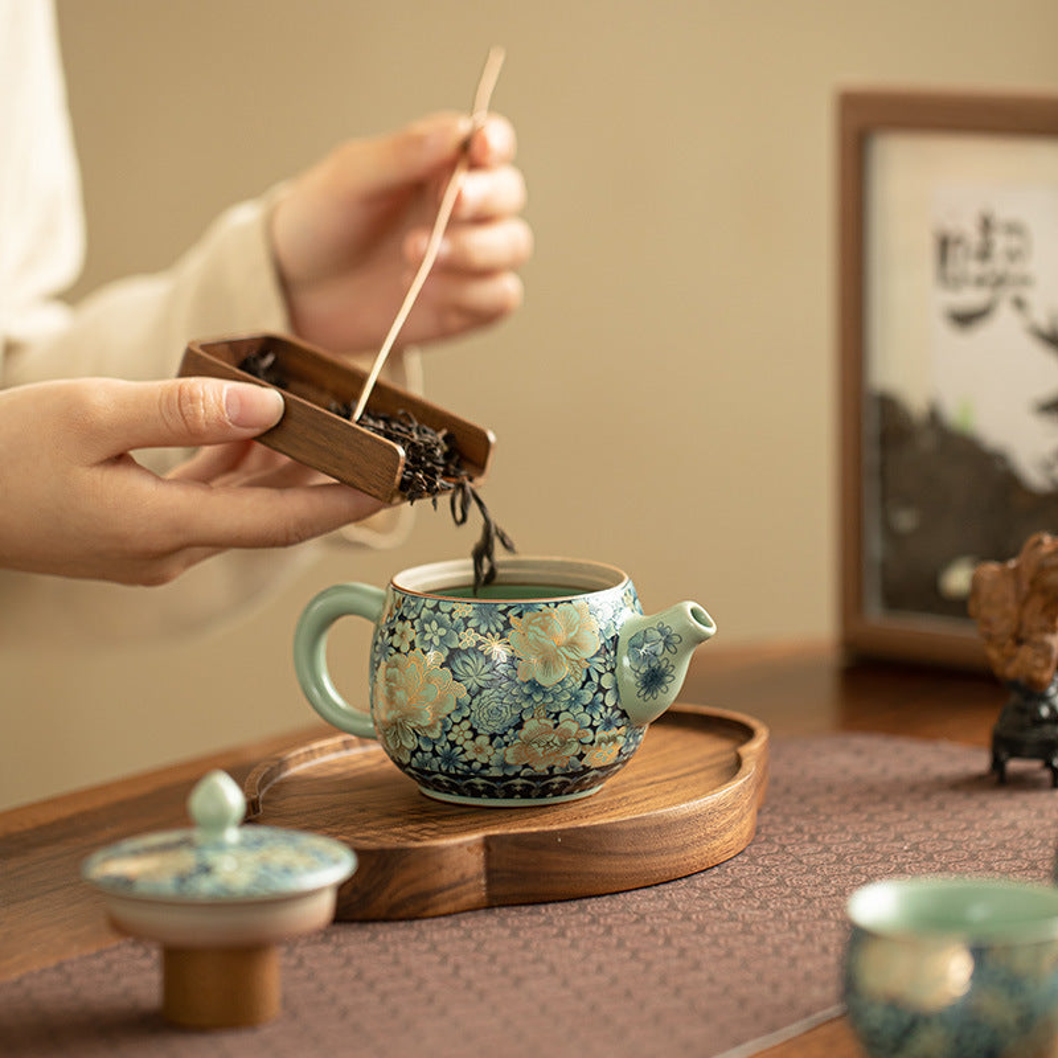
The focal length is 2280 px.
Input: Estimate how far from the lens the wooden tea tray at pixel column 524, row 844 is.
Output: About 660 millimeters
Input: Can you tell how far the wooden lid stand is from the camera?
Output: About 581 millimeters
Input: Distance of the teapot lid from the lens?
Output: About 562 millimeters
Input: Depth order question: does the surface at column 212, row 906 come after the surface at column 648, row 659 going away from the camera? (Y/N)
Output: N
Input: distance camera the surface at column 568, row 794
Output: About 696 millimeters
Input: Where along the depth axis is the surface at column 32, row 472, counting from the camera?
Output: About 760 millimeters
